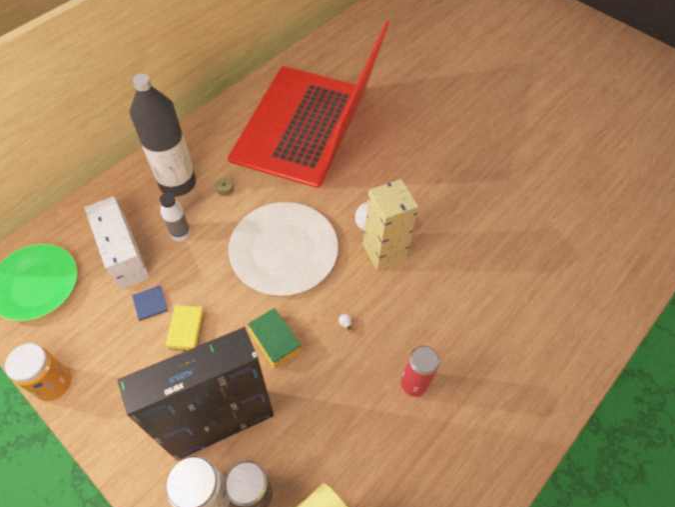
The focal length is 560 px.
Using depth, how far is the bottle at (174, 217) from the gear at (225, 187)? Tell me briefly.
It's about 17 cm.
Which of these is closer to the viewer: the tile at (150, 303) or the laptop at (301, 123)? Tell me briefly.
The tile is nearer.
Which would the camera see as farther away: the bottle at (174, 217) or the surface at (359, 66)? Tell me briefly.
The surface at (359, 66) is the farther one.
How much distance separates the camera from the gear at (225, 187)? Tell me briefly.
About 129 cm from the camera.
